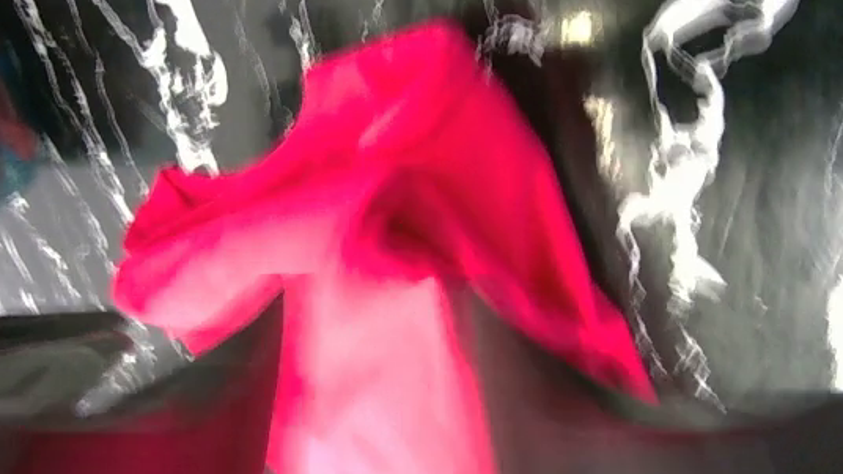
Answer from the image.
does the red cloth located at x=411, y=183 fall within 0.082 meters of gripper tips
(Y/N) Y
